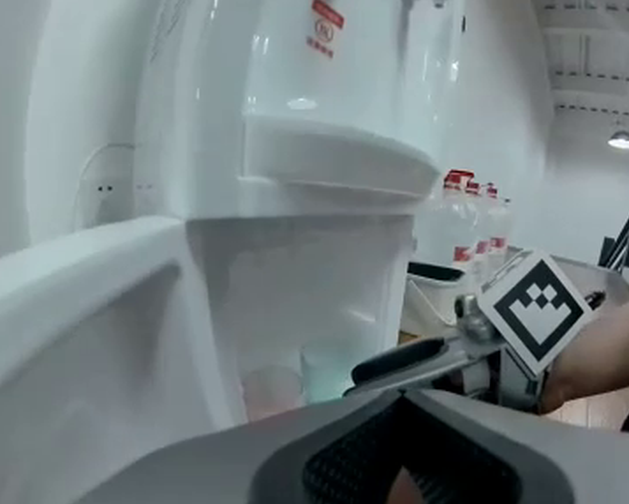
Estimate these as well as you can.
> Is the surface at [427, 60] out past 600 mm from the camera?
No
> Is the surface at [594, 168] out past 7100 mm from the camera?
No
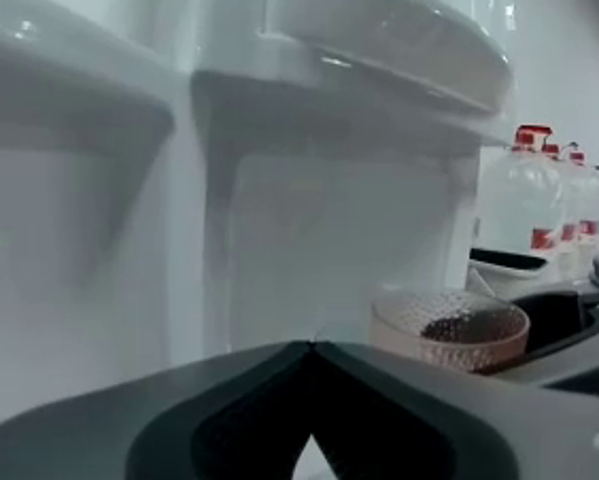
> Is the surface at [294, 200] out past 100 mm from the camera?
Yes
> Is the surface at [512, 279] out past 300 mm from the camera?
Yes
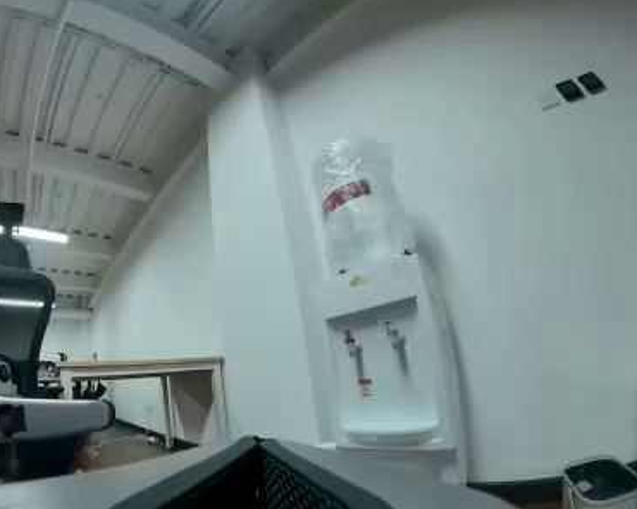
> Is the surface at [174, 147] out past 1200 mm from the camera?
Yes
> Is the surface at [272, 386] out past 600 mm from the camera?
Yes
